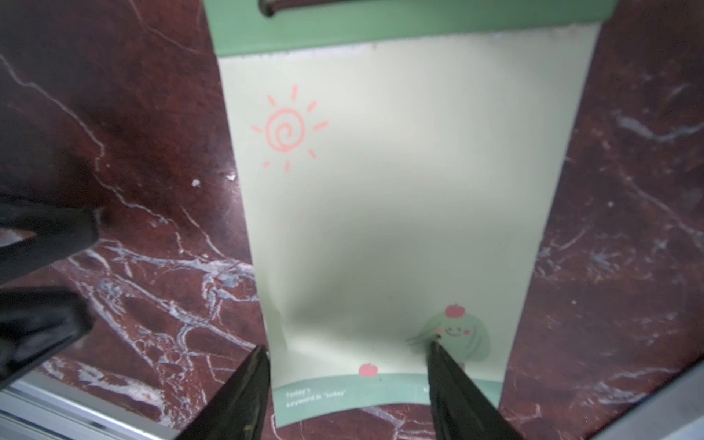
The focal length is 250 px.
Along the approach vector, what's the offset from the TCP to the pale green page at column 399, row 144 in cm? 0.7
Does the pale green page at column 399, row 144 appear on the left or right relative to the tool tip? right
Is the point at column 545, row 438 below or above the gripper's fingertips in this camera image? below
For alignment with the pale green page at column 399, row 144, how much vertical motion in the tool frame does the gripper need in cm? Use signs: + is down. -7.4
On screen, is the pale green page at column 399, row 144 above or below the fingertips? above
